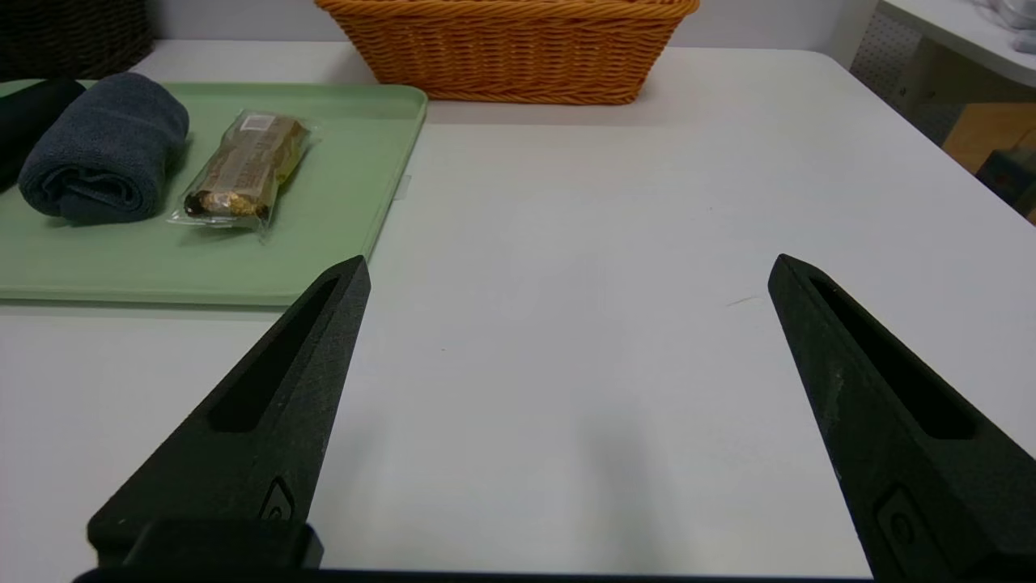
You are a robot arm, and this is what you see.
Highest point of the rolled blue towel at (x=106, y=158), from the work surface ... 2 inches
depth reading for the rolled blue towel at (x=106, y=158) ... 11 inches
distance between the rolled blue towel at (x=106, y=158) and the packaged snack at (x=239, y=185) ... 3 inches
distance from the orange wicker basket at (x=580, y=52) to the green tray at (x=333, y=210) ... 9 inches
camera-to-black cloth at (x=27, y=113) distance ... 14 inches
